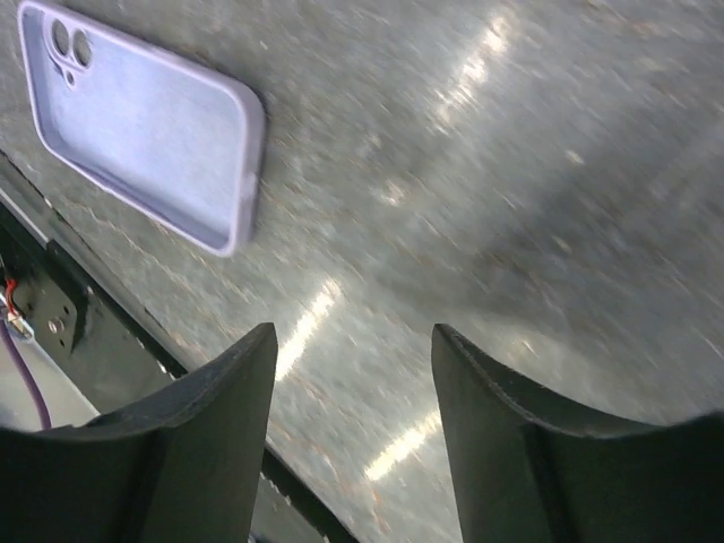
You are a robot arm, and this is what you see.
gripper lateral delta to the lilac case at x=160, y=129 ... Left: 9cm.
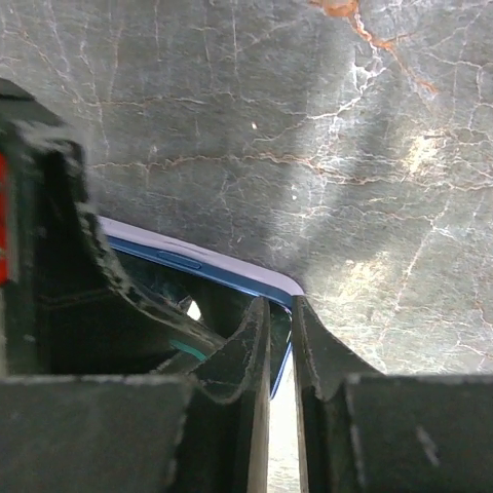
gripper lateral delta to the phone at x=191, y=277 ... Left: 4cm.
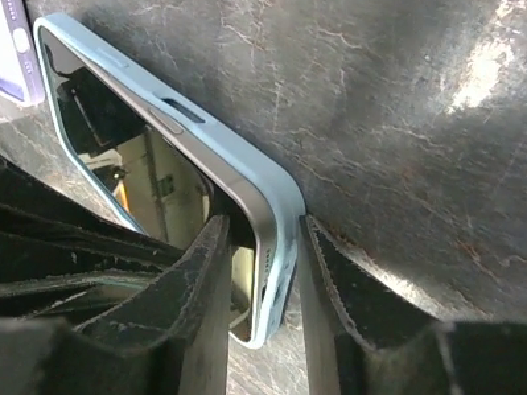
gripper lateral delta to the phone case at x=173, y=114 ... Left: 3cm.
